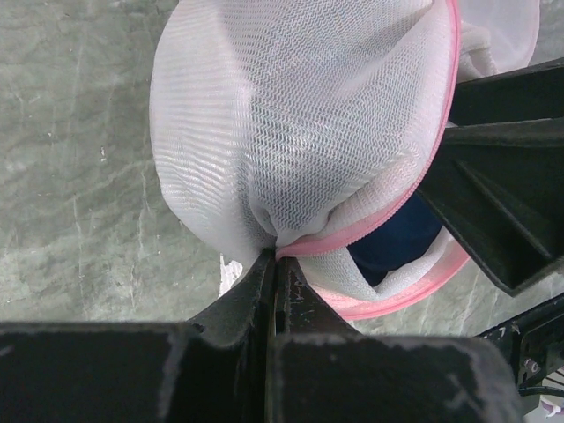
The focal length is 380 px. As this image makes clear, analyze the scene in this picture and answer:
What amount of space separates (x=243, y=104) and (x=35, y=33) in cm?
12.3

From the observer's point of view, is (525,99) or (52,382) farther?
(525,99)

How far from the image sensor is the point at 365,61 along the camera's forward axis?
0.382 ft

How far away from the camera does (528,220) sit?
13.1 centimetres

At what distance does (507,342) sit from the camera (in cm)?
36.2

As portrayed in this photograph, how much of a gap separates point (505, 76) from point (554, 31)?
200 millimetres

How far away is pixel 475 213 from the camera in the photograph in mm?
147

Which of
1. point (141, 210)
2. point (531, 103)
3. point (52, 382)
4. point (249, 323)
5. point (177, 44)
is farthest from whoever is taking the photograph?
point (141, 210)

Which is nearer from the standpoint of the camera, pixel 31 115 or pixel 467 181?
pixel 467 181

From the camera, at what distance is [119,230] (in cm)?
19.8

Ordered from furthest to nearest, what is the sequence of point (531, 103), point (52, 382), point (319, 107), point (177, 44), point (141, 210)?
point (141, 210), point (531, 103), point (177, 44), point (319, 107), point (52, 382)

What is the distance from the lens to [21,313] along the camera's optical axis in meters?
0.187

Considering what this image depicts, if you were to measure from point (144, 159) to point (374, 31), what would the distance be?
0.423 feet

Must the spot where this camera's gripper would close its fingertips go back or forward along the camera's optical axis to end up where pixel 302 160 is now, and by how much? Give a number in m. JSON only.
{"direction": "back", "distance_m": 0.042}

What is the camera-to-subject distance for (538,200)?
0.418 ft

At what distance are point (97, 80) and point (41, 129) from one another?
1.32 inches

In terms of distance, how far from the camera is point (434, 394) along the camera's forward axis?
1.19 inches

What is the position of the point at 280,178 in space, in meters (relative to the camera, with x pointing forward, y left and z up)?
(0.109, 0.000, 0.009)

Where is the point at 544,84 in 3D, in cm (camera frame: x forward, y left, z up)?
(16.5, -11.8, 5.7)

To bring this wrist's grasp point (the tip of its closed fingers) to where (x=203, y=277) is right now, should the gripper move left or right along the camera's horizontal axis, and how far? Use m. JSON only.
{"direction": "left", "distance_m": 0.045}

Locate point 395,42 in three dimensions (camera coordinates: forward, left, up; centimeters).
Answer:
(12.2, -3.7, 5.5)

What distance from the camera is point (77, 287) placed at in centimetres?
19.5

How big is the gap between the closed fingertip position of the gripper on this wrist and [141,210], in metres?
0.091

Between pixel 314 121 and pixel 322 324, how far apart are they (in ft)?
0.184

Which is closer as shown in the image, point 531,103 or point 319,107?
point 319,107

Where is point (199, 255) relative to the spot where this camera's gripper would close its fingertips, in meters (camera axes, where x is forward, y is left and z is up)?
(0.069, 0.046, -0.006)

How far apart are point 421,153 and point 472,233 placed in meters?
0.052
